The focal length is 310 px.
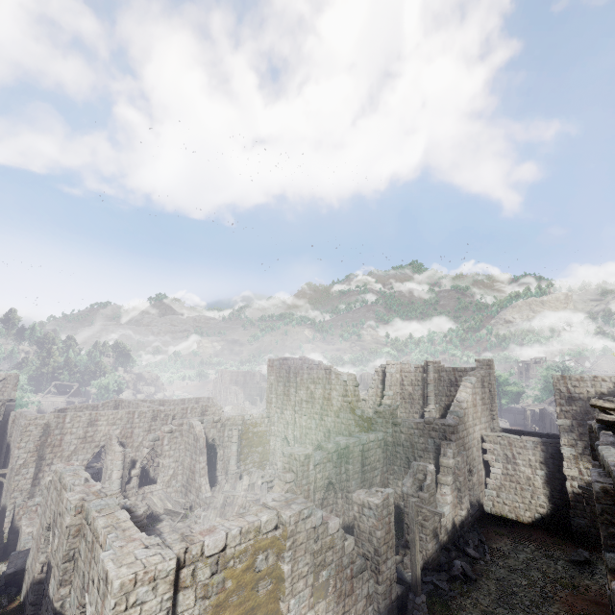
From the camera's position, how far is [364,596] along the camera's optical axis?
12250mm

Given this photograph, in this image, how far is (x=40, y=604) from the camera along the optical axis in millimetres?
11758

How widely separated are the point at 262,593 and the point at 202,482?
17073mm

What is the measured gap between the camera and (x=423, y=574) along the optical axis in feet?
50.7

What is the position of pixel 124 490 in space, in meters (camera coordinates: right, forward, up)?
(-13.65, 22.94, -13.65)

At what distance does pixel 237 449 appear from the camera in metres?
30.0

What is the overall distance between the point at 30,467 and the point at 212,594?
22.7m

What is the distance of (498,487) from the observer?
76.3ft

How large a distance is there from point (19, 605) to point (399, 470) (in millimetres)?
22070

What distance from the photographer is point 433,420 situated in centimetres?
2209

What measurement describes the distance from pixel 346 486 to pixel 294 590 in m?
11.0

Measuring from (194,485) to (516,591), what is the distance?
21184 mm

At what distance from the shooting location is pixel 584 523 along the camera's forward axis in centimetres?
1894

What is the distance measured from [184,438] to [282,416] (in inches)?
400

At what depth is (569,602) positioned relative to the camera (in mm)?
13961

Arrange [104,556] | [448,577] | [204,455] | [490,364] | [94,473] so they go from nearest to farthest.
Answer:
[104,556], [448,577], [204,455], [490,364], [94,473]

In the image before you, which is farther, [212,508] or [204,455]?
[204,455]

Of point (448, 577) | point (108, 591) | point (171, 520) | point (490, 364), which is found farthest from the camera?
point (490, 364)

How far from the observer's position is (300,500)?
10.7 meters

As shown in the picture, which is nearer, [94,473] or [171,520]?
[171,520]

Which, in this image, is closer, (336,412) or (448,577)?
(448,577)

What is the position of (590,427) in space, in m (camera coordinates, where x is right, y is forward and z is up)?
(11.87, 12.90, -5.02)

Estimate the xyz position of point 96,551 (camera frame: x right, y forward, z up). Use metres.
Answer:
(-5.84, 8.51, -6.74)
